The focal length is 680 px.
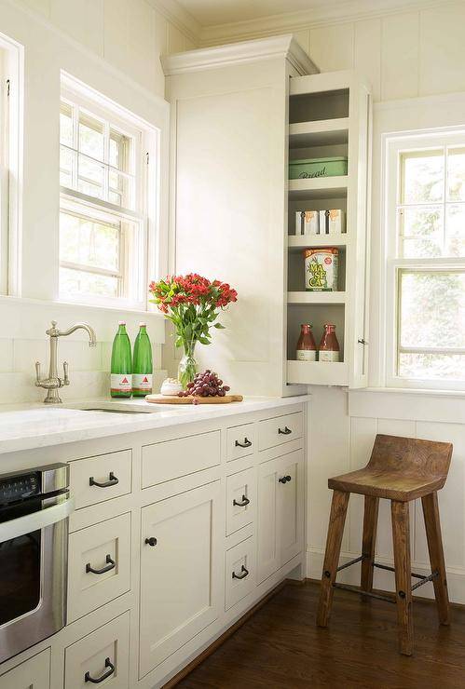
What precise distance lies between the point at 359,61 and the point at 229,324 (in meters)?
1.48

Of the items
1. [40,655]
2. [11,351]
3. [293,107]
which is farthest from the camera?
[293,107]

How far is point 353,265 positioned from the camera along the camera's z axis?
316 cm

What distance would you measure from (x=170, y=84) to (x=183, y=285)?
44.6 inches

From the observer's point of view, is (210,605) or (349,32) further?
(349,32)

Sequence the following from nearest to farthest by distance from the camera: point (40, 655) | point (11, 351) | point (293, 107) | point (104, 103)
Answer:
point (40, 655), point (11, 351), point (104, 103), point (293, 107)

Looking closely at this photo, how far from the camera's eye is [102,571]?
1836mm

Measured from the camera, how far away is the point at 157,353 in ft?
11.1

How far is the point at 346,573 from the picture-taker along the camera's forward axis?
3.39m

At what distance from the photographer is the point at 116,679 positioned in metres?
1.93

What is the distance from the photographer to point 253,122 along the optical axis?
10.7 feet

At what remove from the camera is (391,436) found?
325 centimetres

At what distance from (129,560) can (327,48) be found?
272 cm

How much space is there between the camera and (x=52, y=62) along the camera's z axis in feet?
8.57

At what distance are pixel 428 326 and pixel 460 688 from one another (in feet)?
5.32

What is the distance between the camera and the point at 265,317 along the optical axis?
10.6 feet

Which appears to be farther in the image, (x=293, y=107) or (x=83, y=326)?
(x=293, y=107)

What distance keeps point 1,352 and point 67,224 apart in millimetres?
705

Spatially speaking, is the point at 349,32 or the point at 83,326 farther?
the point at 349,32

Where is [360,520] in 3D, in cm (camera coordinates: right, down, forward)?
(63, 87, 338)

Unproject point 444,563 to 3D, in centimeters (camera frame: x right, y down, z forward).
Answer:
(98, 101, 315)

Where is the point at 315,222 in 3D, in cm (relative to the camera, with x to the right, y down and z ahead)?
(39, -58, 323)

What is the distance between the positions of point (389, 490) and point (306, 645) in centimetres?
68
